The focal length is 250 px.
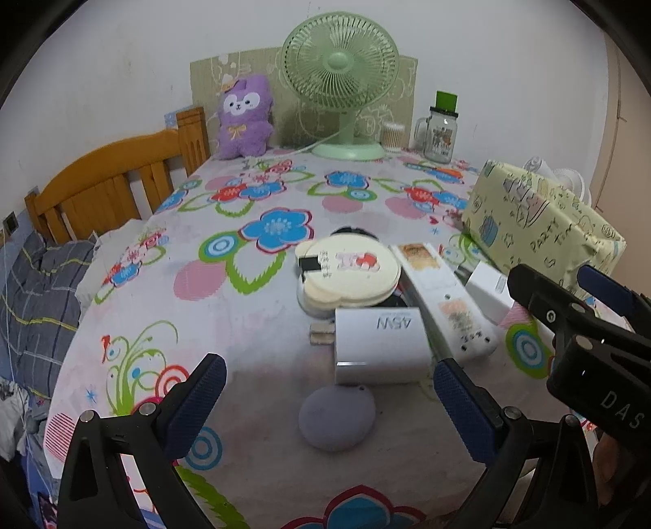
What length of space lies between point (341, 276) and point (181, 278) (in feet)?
0.510

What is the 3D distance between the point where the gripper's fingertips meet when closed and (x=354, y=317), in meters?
0.031

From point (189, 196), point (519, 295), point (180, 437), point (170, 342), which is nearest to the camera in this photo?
point (180, 437)

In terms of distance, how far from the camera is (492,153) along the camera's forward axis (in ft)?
2.048

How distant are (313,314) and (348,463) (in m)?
0.107

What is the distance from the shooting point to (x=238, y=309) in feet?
0.615

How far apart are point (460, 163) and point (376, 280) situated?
602mm

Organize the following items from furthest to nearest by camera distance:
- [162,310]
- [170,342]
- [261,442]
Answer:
[162,310] → [170,342] → [261,442]

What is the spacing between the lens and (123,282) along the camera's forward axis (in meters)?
0.207

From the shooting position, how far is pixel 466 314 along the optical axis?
0.161 m

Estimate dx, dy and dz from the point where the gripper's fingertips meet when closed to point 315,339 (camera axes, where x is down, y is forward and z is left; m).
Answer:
(0.003, 0.040, 0.008)

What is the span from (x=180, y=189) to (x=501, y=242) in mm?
503

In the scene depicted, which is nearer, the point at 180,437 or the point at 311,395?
the point at 180,437

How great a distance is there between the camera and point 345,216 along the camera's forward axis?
29.4 cm

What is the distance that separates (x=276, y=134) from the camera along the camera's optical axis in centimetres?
56.9

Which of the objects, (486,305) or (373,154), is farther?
(373,154)

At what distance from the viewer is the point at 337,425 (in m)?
0.124

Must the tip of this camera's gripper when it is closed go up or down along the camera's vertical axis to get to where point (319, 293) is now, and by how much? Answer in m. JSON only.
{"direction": "up", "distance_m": 0.029}

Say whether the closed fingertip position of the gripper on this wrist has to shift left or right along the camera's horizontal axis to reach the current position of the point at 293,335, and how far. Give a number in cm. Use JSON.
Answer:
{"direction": "left", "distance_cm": 2.4}

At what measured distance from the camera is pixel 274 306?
0.630 feet

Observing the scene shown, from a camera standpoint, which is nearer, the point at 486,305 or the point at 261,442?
the point at 261,442

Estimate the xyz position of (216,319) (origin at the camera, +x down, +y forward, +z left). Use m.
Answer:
(0.027, 0.180, 0.087)

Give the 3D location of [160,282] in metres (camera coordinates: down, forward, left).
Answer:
(-0.002, 0.208, 0.167)

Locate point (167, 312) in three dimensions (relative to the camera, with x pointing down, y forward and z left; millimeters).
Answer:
(24, 182, 138)

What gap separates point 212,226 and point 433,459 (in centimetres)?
31.5

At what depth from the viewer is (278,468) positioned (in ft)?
0.351

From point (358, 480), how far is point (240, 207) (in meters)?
0.327
